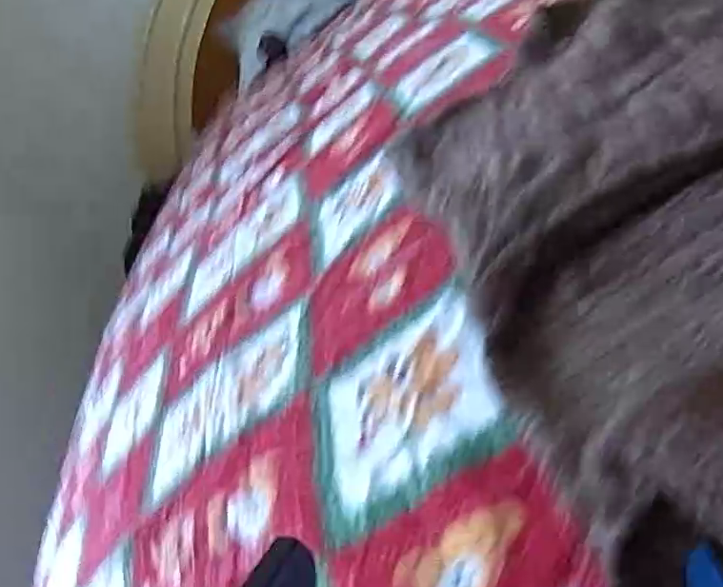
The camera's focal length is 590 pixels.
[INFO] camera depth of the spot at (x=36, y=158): 176.1cm
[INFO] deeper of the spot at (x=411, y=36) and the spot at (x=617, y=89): the spot at (x=411, y=36)
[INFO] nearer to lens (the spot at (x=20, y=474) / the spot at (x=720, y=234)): the spot at (x=720, y=234)
